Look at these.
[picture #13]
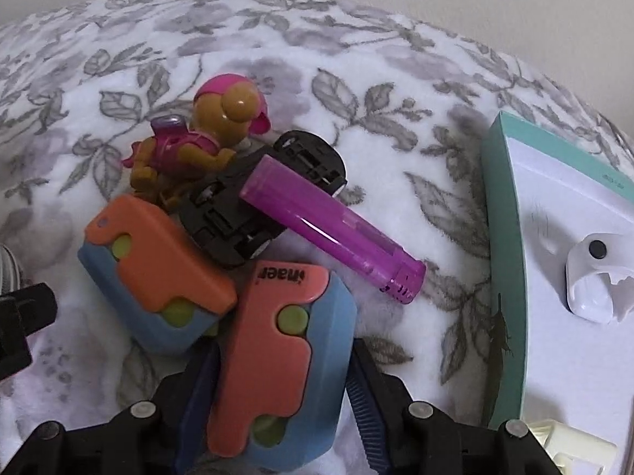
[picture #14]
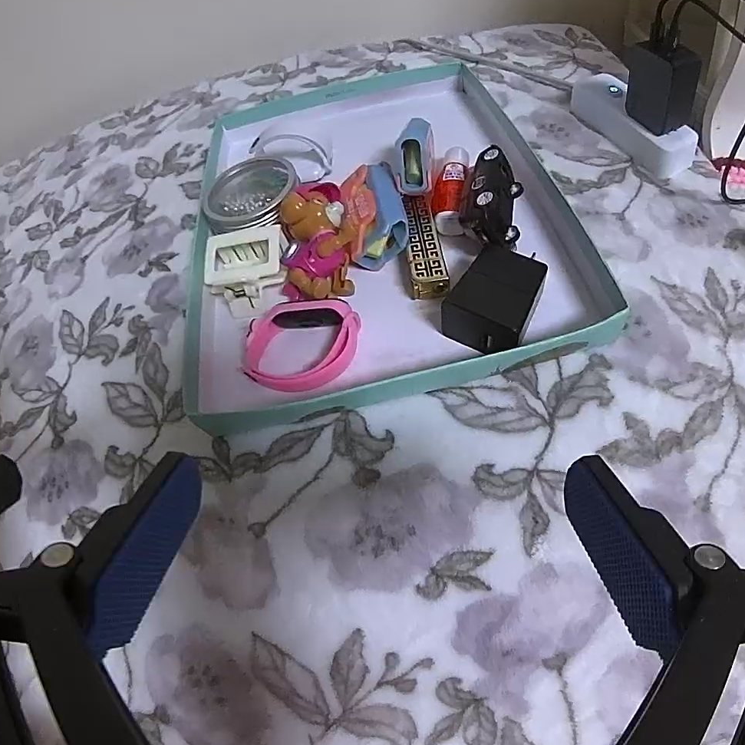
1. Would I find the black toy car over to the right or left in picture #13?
left
